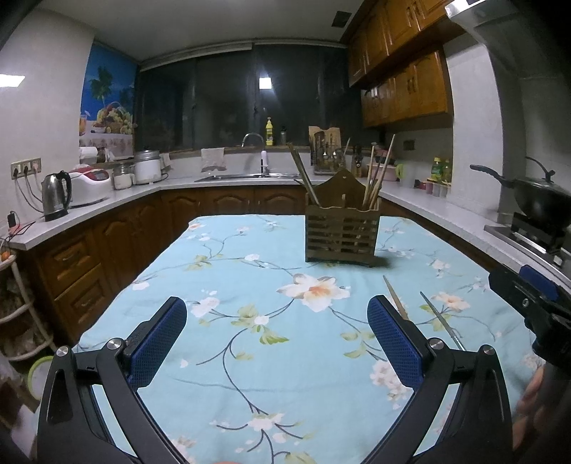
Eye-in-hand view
the spot at pixel [171, 178] camera range	194.3 cm
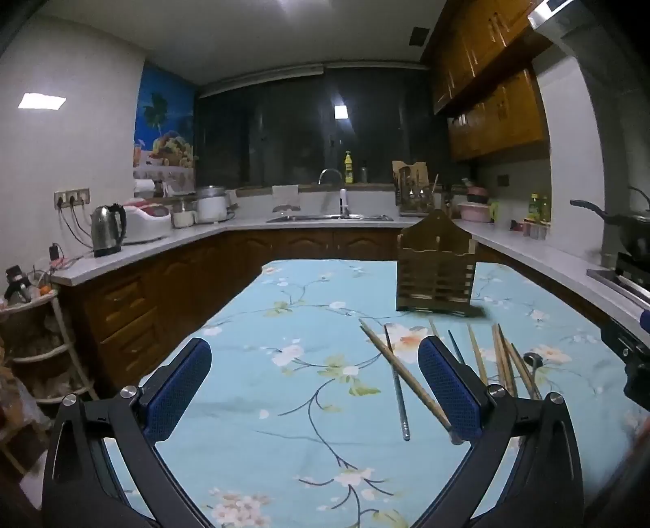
the spot at pixel [438, 414] camera range	19.9 cm
